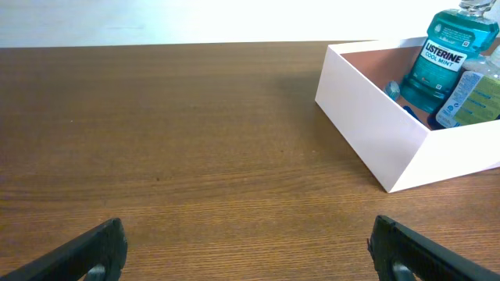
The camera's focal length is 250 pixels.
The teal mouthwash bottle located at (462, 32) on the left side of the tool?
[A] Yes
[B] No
[B] No
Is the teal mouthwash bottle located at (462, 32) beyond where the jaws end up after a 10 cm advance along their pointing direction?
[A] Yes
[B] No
[A] Yes
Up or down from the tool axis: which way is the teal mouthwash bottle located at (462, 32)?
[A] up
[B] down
[A] up
